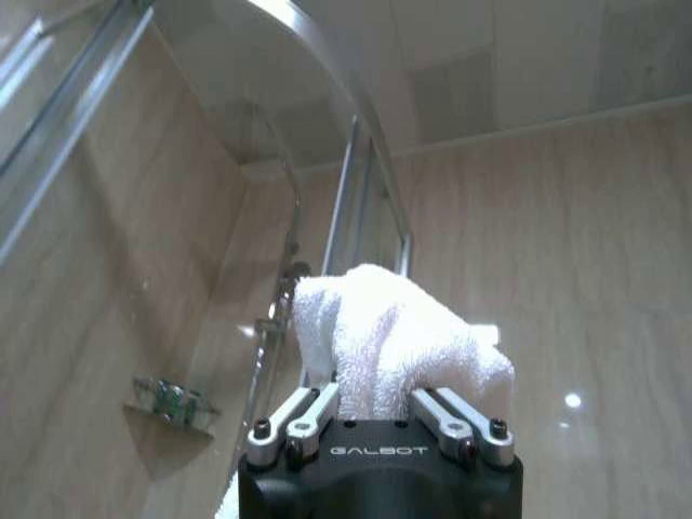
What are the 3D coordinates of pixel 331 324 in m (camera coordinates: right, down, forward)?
(-0.011, 0.028, 0.212)

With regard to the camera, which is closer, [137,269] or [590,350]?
[590,350]

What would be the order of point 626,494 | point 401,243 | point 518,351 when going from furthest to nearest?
point 401,243
point 518,351
point 626,494

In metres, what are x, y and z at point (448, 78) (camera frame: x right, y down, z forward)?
(0.331, -0.467, 1.178)

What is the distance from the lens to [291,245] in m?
1.390

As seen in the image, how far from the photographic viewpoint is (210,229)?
1.443m

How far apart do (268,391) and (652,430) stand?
103.5 cm

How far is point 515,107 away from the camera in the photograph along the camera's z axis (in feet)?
3.879

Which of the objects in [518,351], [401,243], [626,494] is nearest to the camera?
[626,494]

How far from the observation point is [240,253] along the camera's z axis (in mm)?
1485

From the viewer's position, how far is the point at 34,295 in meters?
0.872

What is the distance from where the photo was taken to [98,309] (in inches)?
40.97

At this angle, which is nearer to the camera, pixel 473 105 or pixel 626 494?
pixel 626 494

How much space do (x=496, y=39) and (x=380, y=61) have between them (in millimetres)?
370

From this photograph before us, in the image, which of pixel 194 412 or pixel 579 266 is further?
pixel 194 412

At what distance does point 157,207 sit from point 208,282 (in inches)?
11.83

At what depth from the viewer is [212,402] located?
4.067 ft

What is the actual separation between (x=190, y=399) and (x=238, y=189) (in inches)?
28.70

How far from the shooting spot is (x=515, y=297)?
99.7cm

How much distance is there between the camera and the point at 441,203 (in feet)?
3.984

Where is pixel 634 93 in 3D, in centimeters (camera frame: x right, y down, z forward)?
(86.8, -38.8, 106.6)

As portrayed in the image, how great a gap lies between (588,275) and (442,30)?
69.0 cm

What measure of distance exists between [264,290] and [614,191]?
1.175 metres
